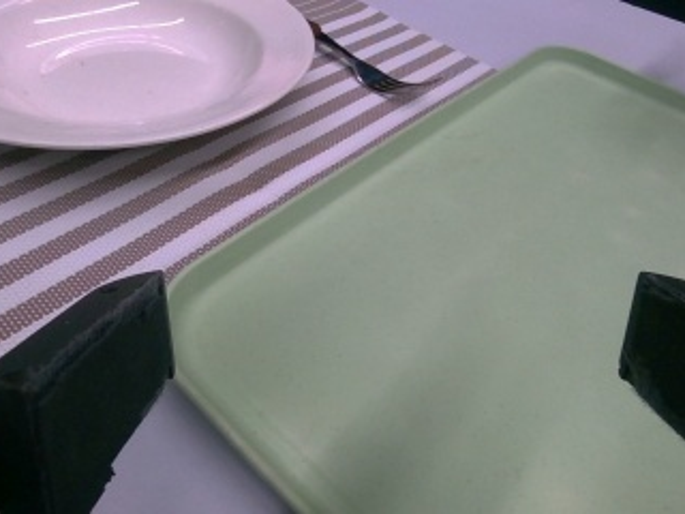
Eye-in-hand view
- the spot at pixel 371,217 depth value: 0.226 meters
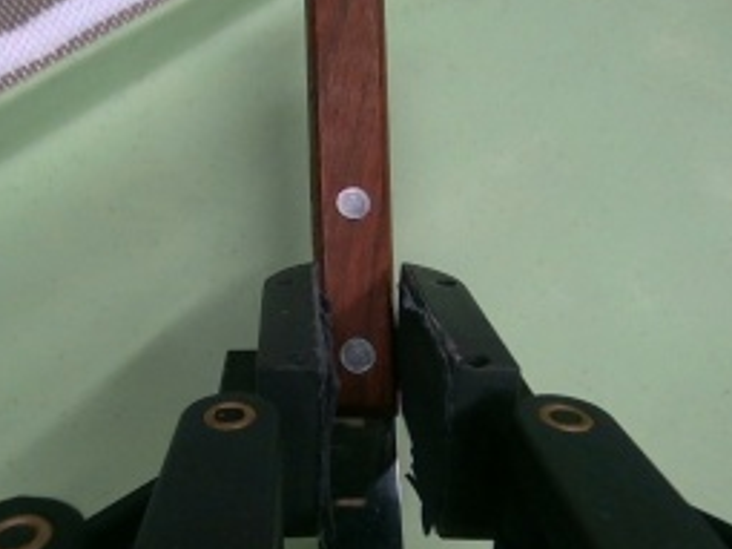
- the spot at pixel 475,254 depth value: 0.150 meters
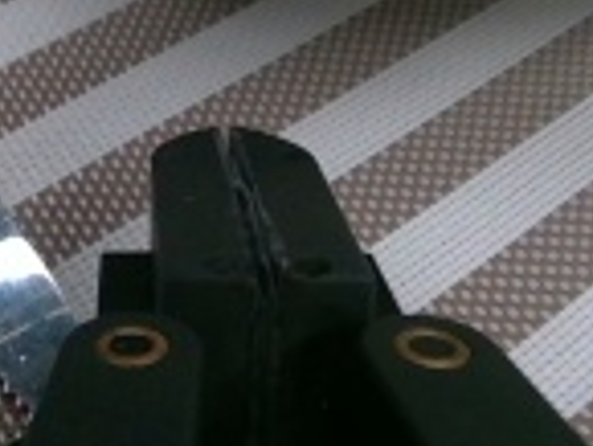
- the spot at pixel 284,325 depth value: 0.077 meters
